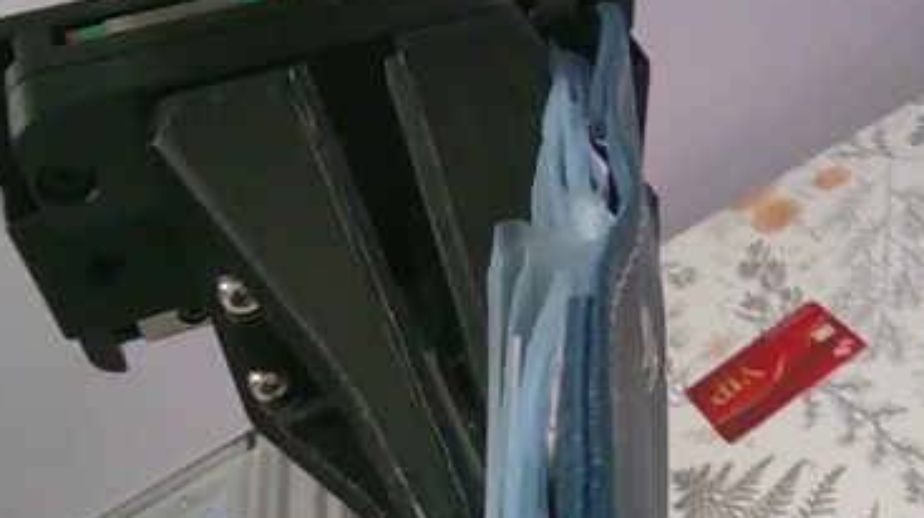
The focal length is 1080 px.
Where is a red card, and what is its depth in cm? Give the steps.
Position in the image: (746, 388)
Endpoints: (708, 418), (840, 322)
Size in pixels = √((840 - 708)² + (418 - 322)²) = 163 px
Actual size ≈ 8.5 cm
Distance = focal length · actual size / size in pixels = 1080 · 8.5 / 163 = 56.3 cm
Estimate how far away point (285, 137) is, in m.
0.138
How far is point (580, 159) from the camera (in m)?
0.119
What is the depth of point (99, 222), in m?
0.152
